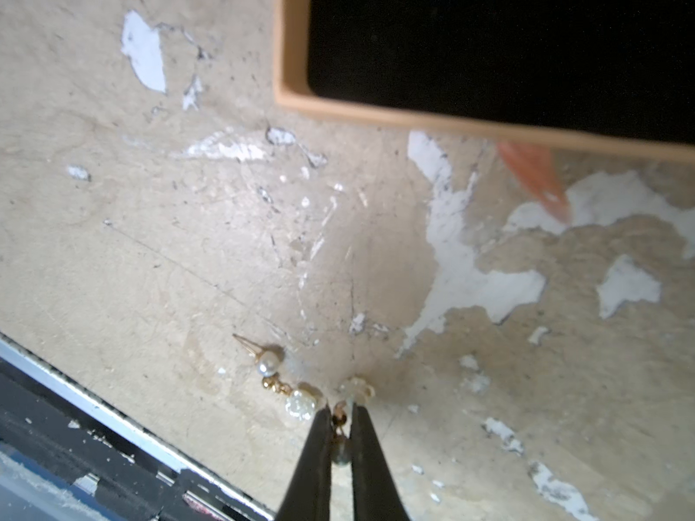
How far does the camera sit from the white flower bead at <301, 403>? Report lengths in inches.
4.1 inches, roughly.
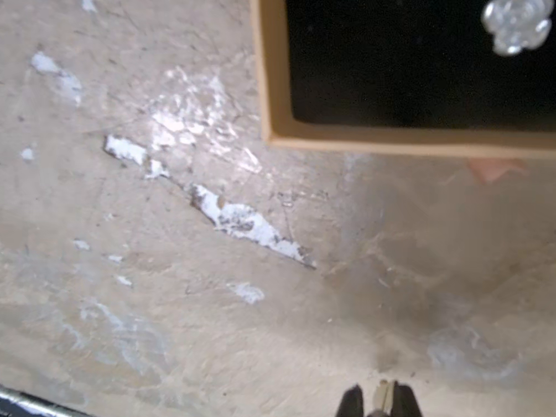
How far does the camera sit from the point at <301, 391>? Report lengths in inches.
5.2 inches, roughly.
